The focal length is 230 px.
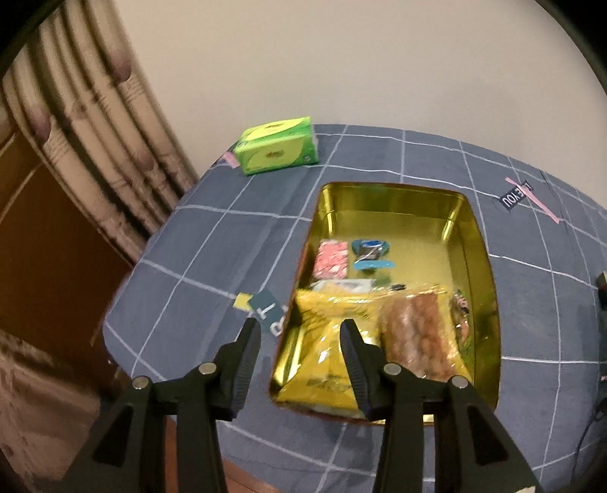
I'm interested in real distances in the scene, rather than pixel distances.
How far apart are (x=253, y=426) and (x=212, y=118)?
72.8 centimetres

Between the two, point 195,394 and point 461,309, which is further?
point 461,309

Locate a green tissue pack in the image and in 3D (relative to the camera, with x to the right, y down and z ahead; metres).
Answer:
[275, 150], at (-0.039, -0.184, 0.352)

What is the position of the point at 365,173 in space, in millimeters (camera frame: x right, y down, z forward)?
(103, -138, 336)

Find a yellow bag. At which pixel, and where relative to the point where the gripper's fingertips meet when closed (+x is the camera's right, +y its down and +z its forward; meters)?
(326, 353), offset (0.019, 0.029, 0.022)

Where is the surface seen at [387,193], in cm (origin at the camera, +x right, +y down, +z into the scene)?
(10.4, -8.0, 25.4)

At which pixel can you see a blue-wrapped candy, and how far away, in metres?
(370, 252), 0.222 metres

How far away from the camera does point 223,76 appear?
43.3 cm

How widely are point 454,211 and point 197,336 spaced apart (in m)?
0.339

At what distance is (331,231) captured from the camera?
278mm

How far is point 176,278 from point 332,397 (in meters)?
0.255

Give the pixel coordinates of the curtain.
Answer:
(95, 125)

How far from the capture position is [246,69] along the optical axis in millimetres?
405

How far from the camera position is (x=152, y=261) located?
1.065 ft

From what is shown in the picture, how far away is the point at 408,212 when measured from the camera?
0.879 feet

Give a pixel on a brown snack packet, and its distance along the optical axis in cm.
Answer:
(417,334), 13.9 cm

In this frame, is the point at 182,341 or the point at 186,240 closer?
the point at 182,341

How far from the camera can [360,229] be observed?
0.273 metres

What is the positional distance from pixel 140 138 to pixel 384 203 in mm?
777

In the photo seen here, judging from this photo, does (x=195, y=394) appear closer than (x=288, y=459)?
Yes

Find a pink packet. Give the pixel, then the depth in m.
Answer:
[333, 260], 0.227 m

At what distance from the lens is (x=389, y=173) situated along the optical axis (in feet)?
1.073

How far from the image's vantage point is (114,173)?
509mm
